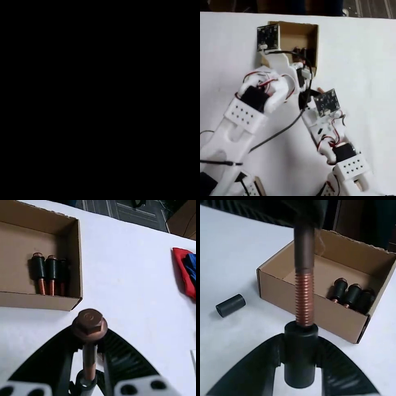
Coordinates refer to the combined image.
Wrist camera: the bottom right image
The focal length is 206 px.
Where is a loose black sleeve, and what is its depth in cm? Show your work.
Location: (230, 305)
Opposite edges: (218, 312), (243, 299)
Size in the image = sqrt((243 - 218)^2 + (312 - 299)^2) = 28 px
Real size: about 3.6 cm
Distance from the camera = focal length * real size / size in the image = 206 * 3.6 / 28 = 26.5 cm
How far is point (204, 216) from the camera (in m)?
0.459
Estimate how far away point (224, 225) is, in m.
0.438
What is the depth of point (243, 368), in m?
0.099
